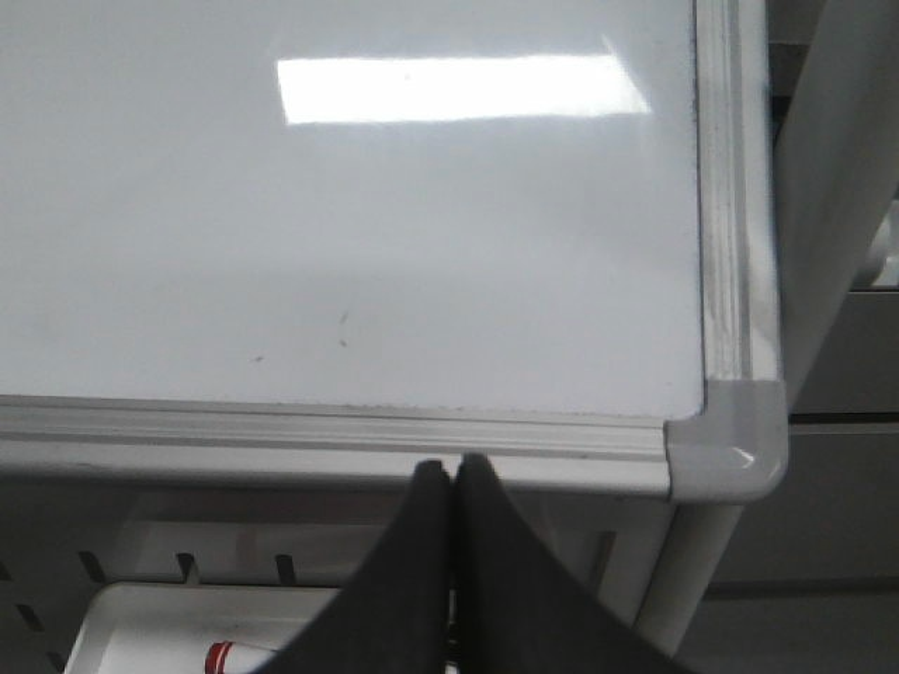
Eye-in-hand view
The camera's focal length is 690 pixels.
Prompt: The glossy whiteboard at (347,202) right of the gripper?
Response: No

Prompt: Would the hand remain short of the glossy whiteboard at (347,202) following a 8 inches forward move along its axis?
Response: No

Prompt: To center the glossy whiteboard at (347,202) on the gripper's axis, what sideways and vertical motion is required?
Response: 1.2 inches left / 1.4 inches up

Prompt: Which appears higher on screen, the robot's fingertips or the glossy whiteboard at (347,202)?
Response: The glossy whiteboard at (347,202)

